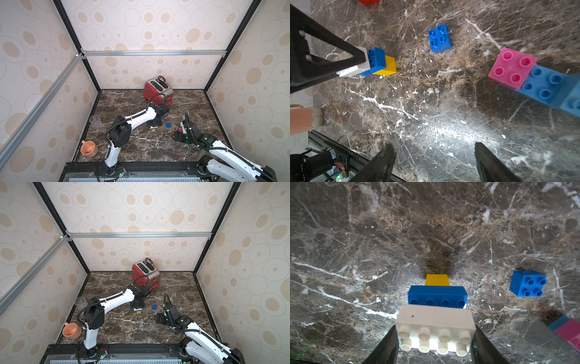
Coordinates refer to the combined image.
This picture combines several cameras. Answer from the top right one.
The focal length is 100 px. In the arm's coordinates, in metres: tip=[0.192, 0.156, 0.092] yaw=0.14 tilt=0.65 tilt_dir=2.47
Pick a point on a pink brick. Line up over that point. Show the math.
Pink brick: at (512, 67)
Where the gripper would land: (458, 122)
Offset right in the image ≈ 0.065 m
Offset up in the image ≈ 0.074 m
Image right, in the arm's axes = (cos(yaw), sin(yaw)) = (cos(0.14), sin(0.14)) = (0.990, 0.140)
Image up, in the arm's axes = (-sin(yaw), cos(yaw)) = (-0.140, 0.990)
Move = offset right * image right + offset up * image up = 0.065 * (0.990, 0.140) + 0.074 * (-0.140, 0.990) = (0.054, 0.082) m
New position = tip + move = (0.192, 0.156) + (0.054, 0.082) = (0.246, 0.238) m
Distance to move = sqrt(0.054^2 + 0.082^2) = 0.098 m
Already lined up (within 0.02 m)? 0.098 >= 0.02, so no
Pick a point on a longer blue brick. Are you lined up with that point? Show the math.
Longer blue brick: at (547, 85)
Where the gripper would land: (458, 122)
Offset right in the image ≈ 0.099 m
Offset up in the image ≈ 0.057 m
Image right, in the arm's axes = (cos(yaw), sin(yaw)) = (cos(0.14), sin(0.14)) = (0.990, 0.140)
Image up, in the arm's axes = (-sin(yaw), cos(yaw)) = (-0.140, 0.990)
Move = offset right * image right + offset up * image up = 0.099 * (0.990, 0.140) + 0.057 * (-0.140, 0.990) = (0.090, 0.070) m
New position = tip + move = (0.192, 0.156) + (0.090, 0.070) = (0.282, 0.226) m
Distance to move = sqrt(0.090^2 + 0.070^2) = 0.114 m
Lined up (within 0.02 m)? 0.114 >= 0.02, so no
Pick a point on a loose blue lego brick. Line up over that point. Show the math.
Loose blue lego brick: at (440, 37)
Where the gripper would land: (458, 122)
Offset right in the image ≈ -0.024 m
Offset up in the image ≈ 0.126 m
Image right, in the arm's axes = (cos(yaw), sin(yaw)) = (cos(0.14), sin(0.14)) = (0.990, 0.140)
Image up, in the arm's axes = (-sin(yaw), cos(yaw)) = (-0.140, 0.990)
Move = offset right * image right + offset up * image up = -0.024 * (0.990, 0.140) + 0.126 * (-0.140, 0.990) = (-0.041, 0.121) m
New position = tip + move = (0.192, 0.156) + (-0.041, 0.121) = (0.151, 0.277) m
Distance to move = sqrt((-0.041)^2 + 0.121^2) = 0.128 m
Already lined up (within 0.02 m)? 0.128 >= 0.02, so no
